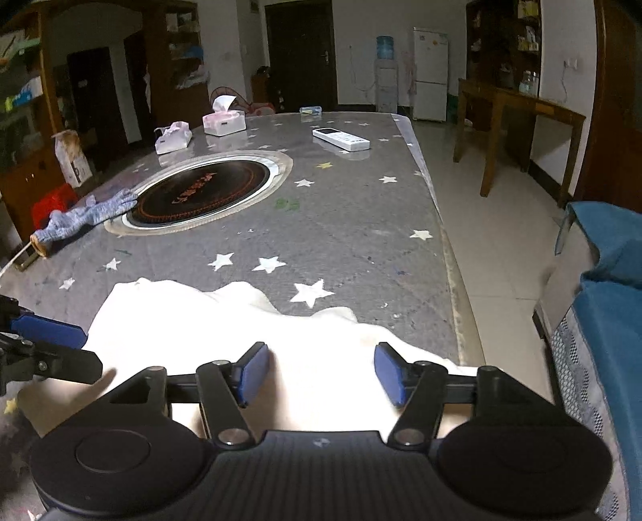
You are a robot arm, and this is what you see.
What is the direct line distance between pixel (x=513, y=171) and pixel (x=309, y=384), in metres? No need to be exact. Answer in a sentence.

The segment joining pixel (x=513, y=171) and pixel (x=309, y=384) has a length of 2.94 m.

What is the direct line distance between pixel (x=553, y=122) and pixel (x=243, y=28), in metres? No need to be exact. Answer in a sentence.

The segment joining pixel (x=553, y=122) and pixel (x=243, y=28) has a length of 3.91 m.

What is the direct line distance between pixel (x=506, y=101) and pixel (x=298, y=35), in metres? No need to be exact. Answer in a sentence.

The segment joining pixel (x=506, y=101) and pixel (x=298, y=35) has a length of 3.68 m.

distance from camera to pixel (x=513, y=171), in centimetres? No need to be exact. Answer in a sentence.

In camera coordinates, pixel (x=513, y=171) has a depth of 222 cm.

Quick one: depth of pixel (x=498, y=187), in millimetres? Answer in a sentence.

Relative to the camera, pixel (x=498, y=187) sits at a depth of 1957 mm.

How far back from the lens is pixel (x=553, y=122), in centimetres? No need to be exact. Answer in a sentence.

Measured from the camera, pixel (x=553, y=122) is 162 cm away.

